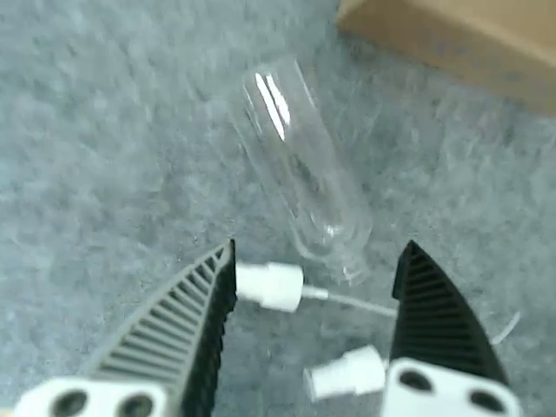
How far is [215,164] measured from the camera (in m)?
0.202

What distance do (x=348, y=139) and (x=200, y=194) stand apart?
8.7cm

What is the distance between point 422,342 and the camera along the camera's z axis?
8.8 centimetres

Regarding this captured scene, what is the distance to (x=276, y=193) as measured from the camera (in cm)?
21.0

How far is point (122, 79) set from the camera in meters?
0.190

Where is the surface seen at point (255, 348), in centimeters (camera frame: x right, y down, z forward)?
(-1.2, 7.5, 21.3)

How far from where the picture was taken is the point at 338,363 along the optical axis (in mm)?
223

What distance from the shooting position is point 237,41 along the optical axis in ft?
0.664

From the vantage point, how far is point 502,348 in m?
0.250

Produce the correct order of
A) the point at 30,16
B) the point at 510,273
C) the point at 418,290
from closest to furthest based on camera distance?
1. the point at 418,290
2. the point at 30,16
3. the point at 510,273

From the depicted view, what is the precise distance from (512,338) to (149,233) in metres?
0.232

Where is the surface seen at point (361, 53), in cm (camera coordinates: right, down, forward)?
(4.7, -8.7, 21.8)

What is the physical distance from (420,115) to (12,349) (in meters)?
0.245

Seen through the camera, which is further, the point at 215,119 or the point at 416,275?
the point at 215,119

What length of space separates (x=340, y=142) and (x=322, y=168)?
0.018 meters

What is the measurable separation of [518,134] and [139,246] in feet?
0.766

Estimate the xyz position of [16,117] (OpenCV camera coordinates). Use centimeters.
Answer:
(-12.0, -4.3, 18.0)

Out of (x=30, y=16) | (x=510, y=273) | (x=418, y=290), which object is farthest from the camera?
(x=510, y=273)

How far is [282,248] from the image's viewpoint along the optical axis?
0.698 feet

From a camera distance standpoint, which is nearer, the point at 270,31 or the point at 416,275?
the point at 416,275

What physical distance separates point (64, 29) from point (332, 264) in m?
0.178

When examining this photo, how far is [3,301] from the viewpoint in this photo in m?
0.182
